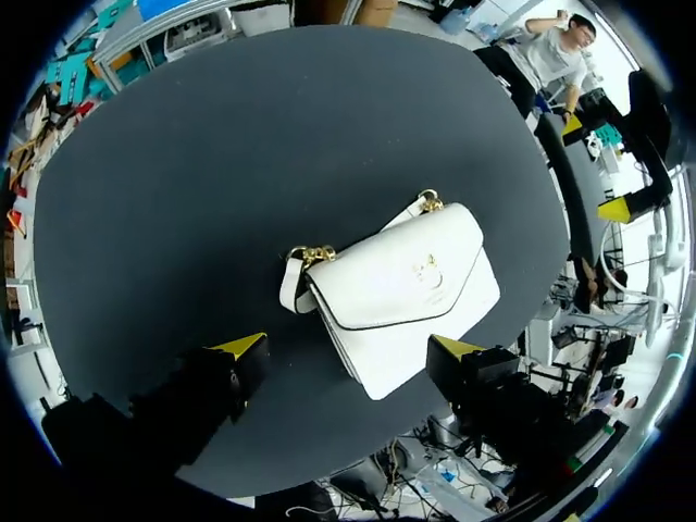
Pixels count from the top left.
what depth is the surface at (x=338, y=264) at 19.6 centimetres
From where the camera stands, is the surface at (x=516, y=360) or the surface at (x=418, y=257) closer? The surface at (x=516, y=360)
For the log: distance between the surface at (x=476, y=172) and the surface at (x=338, y=264)? 30.3 centimetres
Is the surface at (x=196, y=218) in excess of 31 centimetres from the lens? No
